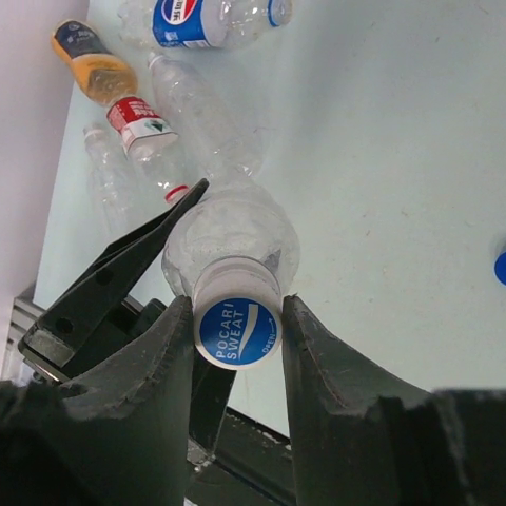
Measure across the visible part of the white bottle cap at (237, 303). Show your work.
Real span ≈ 3.7 cm
Opposite edges: (237, 257), (237, 369)
Span in pixels = 369 - 257 = 112 px
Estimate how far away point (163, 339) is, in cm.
10.6
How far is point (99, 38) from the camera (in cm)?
66.7
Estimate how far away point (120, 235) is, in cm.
59.9
